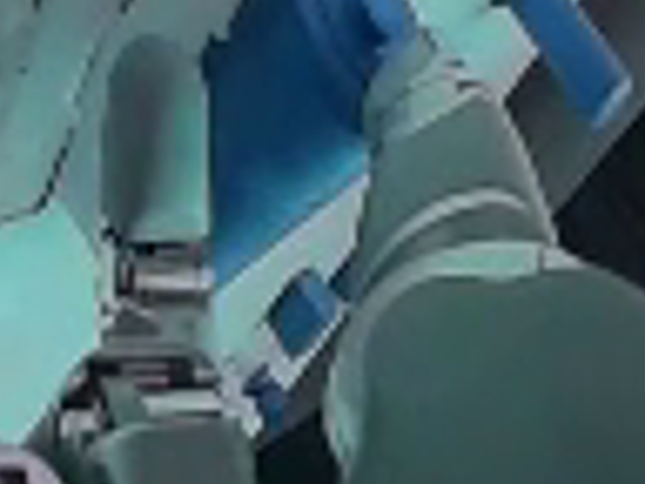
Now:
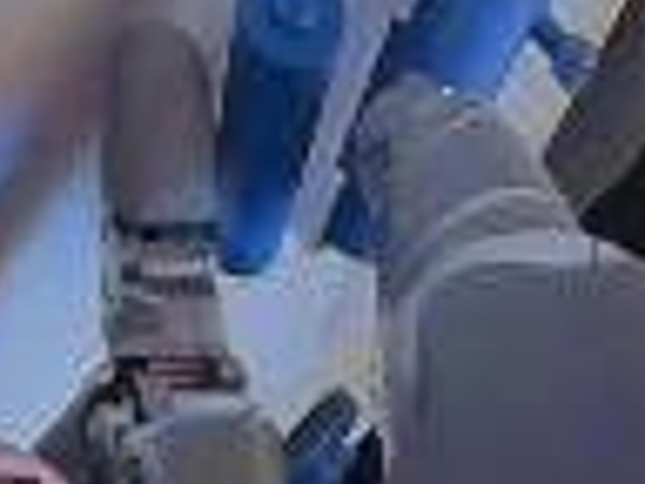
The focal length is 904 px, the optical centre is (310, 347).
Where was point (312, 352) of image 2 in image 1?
hidden
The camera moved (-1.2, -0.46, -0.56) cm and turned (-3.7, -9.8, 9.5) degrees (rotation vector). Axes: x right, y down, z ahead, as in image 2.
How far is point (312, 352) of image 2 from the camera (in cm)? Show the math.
Same point in image 1: hidden, so can't triangulate
Depth by eye ≈ 30.0 cm
